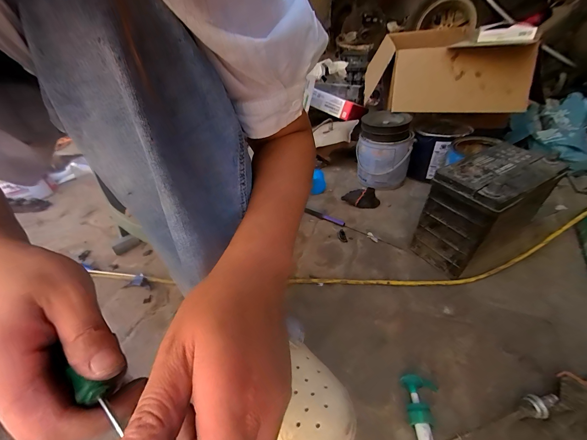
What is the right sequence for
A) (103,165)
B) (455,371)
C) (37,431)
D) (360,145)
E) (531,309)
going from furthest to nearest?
1. (360,145)
2. (531,309)
3. (455,371)
4. (103,165)
5. (37,431)

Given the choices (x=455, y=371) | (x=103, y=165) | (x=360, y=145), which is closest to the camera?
(x=103, y=165)

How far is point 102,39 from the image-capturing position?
0.477 ft

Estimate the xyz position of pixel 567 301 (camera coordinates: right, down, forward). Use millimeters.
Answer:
(489, 146, 458)

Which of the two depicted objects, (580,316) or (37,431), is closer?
(37,431)

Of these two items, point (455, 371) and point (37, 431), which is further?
point (455, 371)

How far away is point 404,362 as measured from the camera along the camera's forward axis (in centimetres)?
42.2

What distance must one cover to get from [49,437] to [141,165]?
16.1 cm

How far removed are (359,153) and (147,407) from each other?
2.645 feet

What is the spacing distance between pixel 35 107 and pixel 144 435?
497mm

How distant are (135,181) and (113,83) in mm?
71

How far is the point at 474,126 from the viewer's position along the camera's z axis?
2.480ft

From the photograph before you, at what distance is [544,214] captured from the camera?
0.65 m

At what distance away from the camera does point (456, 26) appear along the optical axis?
6.731 ft

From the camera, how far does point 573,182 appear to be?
730mm

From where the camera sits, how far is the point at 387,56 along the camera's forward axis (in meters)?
1.29

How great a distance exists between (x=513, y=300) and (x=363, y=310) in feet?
0.91

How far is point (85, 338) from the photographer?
5.57 inches

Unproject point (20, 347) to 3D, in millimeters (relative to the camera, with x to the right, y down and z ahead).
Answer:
(-138, 64, 129)

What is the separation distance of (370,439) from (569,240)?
1.978ft

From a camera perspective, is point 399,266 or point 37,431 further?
point 399,266

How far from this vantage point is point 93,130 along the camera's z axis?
187 mm

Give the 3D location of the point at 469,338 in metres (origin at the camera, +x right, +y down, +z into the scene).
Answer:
(0.298, 0.202, 0.435)
